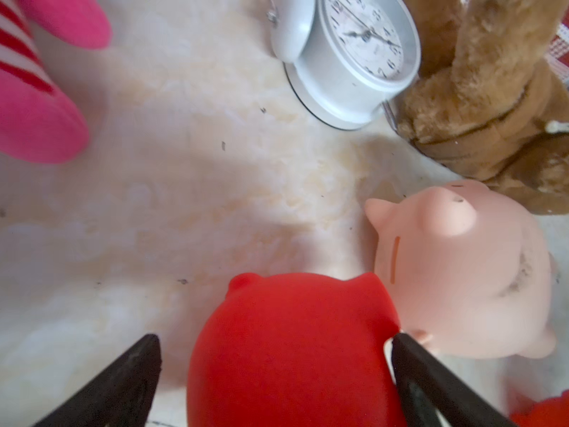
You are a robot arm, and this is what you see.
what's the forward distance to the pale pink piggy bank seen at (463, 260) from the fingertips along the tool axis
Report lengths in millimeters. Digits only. 56
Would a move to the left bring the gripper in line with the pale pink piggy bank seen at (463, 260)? nope
